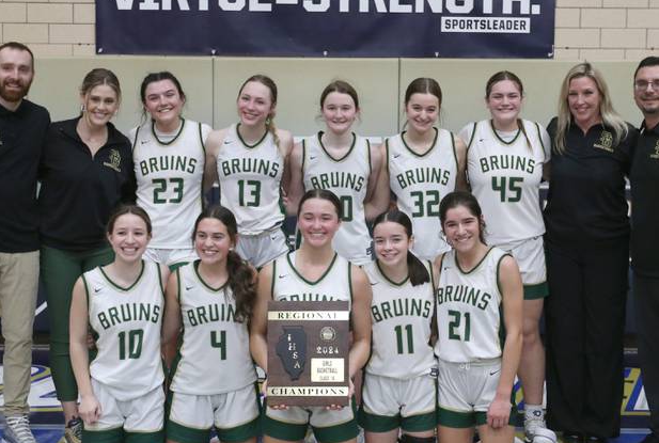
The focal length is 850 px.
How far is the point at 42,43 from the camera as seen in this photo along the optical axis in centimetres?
605

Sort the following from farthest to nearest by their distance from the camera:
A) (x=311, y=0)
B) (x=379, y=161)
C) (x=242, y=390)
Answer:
(x=311, y=0)
(x=379, y=161)
(x=242, y=390)

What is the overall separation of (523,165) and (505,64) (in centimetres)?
199

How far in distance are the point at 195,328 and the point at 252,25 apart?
2.96 m

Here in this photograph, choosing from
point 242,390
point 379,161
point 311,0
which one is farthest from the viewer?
point 311,0

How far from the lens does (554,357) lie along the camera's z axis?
423cm

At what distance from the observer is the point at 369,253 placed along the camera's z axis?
426cm

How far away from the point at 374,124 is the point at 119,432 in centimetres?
307

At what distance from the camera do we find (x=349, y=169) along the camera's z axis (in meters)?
4.12

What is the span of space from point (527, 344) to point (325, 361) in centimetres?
120

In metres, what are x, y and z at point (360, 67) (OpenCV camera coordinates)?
(0.21, -1.05, 5.84)

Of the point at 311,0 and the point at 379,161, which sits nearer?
the point at 379,161

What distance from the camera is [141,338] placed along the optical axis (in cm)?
354

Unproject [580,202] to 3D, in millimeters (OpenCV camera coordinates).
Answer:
(1196, -91, 4055)

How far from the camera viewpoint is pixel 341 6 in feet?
19.3

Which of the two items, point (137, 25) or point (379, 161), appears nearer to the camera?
point (379, 161)

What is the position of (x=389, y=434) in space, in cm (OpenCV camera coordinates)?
(26, 92, 364)

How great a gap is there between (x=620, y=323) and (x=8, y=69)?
3138 millimetres

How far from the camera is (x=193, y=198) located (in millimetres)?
4100

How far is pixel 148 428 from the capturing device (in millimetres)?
3482

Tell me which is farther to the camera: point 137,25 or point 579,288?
point 137,25

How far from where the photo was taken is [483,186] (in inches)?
160

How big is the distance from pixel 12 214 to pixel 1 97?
1.77ft
